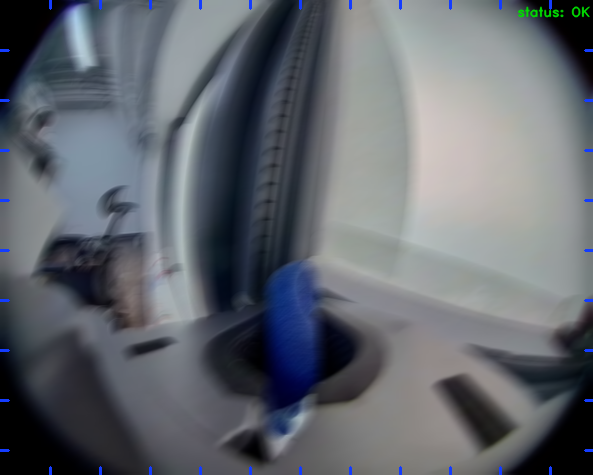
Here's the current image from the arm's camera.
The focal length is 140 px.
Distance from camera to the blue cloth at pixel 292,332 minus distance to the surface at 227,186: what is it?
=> -49 mm
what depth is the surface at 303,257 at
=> 144 mm
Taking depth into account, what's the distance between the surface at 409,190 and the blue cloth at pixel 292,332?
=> 144 mm
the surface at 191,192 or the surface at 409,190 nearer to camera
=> The surface at 409,190
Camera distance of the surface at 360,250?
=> 139 mm
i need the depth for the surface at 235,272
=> 131 mm
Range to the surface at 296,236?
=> 127 mm
